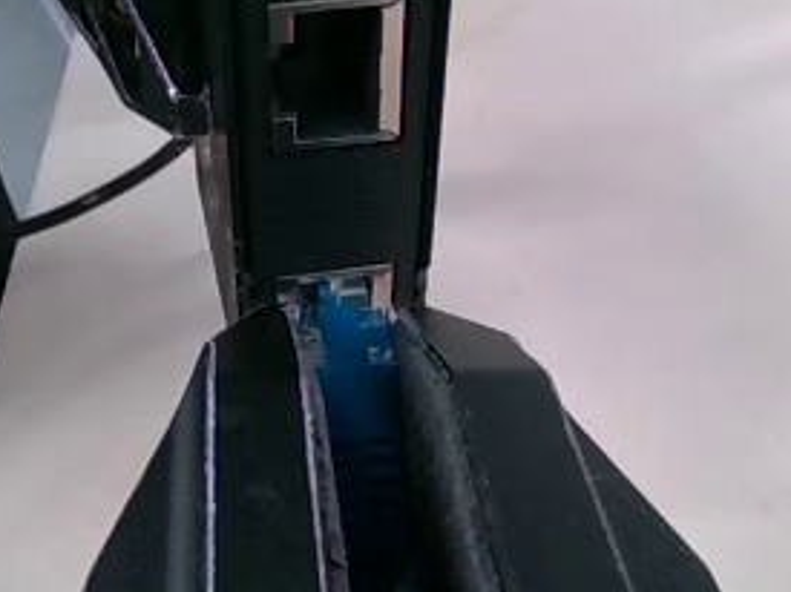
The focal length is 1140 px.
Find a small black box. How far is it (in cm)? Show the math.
Position in the image: (335, 38)
Endpoints: (202, 40), (447, 8)
Apparent span = sqrt((447 - 202)**2 + (40 - 8)**2) = 247 px
True span ~ 2.1 cm
Distance = focal length * true span / apparent span = 1140 * 2.1 / 247 = 9.7 cm
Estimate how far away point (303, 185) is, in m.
0.102
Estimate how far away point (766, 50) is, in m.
0.282
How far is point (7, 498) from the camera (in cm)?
28.3
